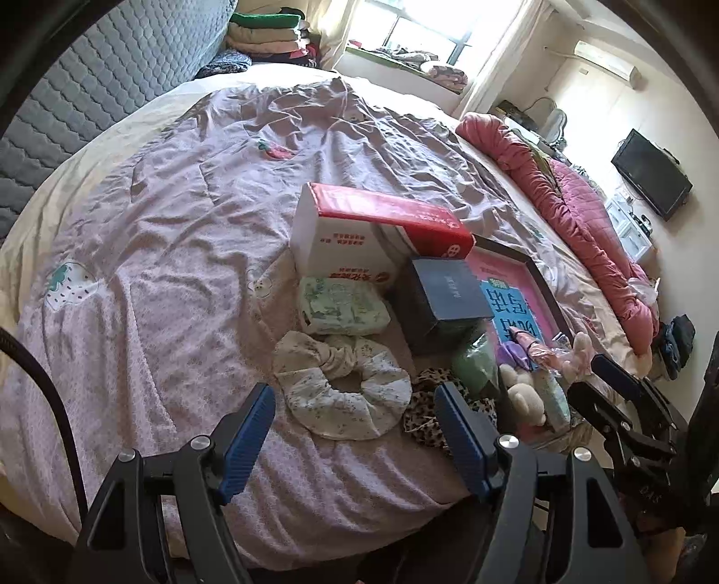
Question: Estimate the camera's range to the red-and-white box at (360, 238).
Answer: approximately 229 millimetres

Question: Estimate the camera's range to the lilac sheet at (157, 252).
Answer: approximately 215 millimetres

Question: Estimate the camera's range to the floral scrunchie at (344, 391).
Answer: approximately 207 millimetres

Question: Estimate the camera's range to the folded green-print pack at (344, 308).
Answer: approximately 235 millimetres

